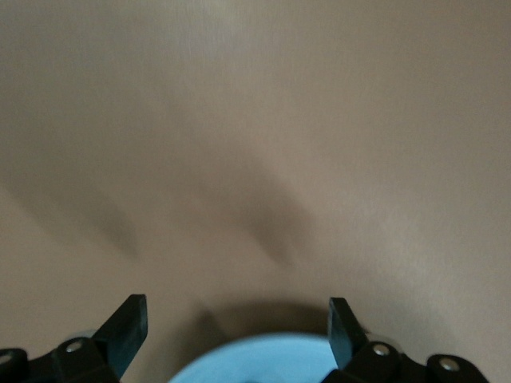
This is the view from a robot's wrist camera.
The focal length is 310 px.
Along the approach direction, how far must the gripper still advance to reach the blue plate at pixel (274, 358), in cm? Along where the gripper points, the separation between its tips and the blue plate at pixel (274, 358) is 2.6 cm.
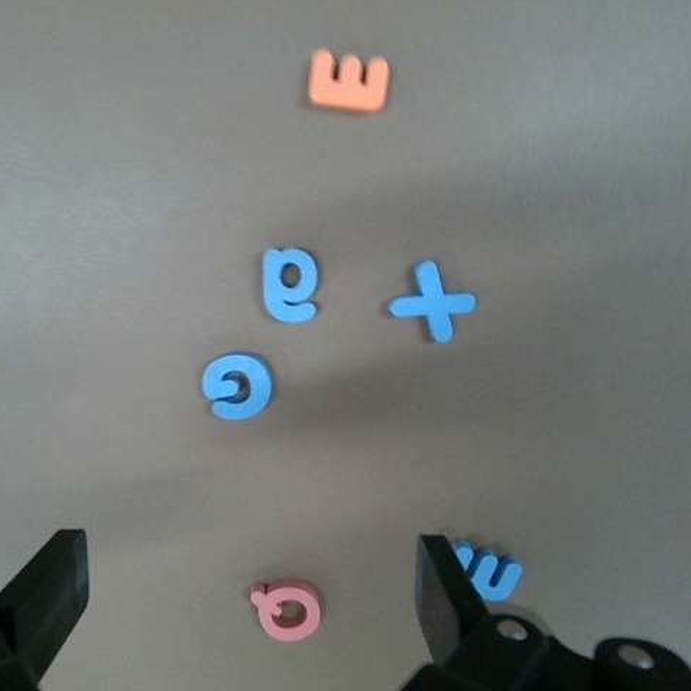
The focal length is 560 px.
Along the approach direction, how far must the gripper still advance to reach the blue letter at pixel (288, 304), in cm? Along where the gripper points, the separation between its tips and the blue letter at pixel (288, 304) is 10.0 cm.
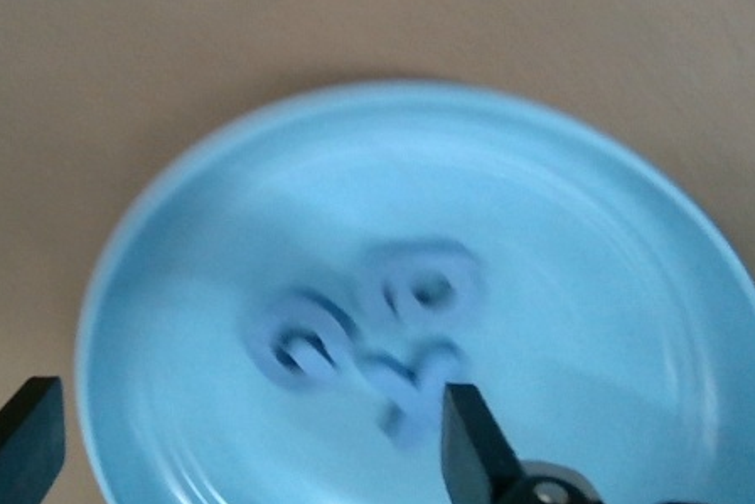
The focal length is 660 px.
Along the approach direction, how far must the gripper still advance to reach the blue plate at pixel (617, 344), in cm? Along where the gripper points, the separation between its tips and the blue plate at pixel (617, 344) is 2.2 cm.
